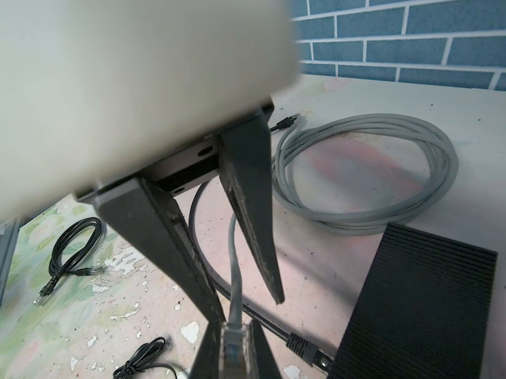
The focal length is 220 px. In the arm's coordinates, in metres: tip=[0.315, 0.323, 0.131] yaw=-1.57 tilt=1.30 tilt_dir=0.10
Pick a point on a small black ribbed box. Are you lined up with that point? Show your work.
Small black ribbed box: at (413, 340)
Where the gripper would land if lowered vertically: (228, 331)
Error right in the picture ≈ 0.094 m
Error up in the picture ≈ 0.012 m (measured in the arm's xy plane; from this camera angle, the point appears below the landing spot)
Picture right, in the arm's axes = (cos(yaw), sin(yaw)) = (cos(-1.57), sin(-1.57)) = (0.001, -1.000)
Picture up, in the arm's axes = (-sin(yaw), cos(yaw)) = (1.000, 0.001)
Move = error right × picture right + error up × picture up = 0.094 × (0.001, -1.000) + 0.012 × (1.000, 0.001) = (0.012, -0.094) m
New position = tip + move = (0.315, 0.323) + (0.012, -0.094) = (0.327, 0.229) m
Distance to move = √(0.012² + (-0.094)²) = 0.095 m
Lined up (within 0.02 m)? 0.095 ≥ 0.02, so no
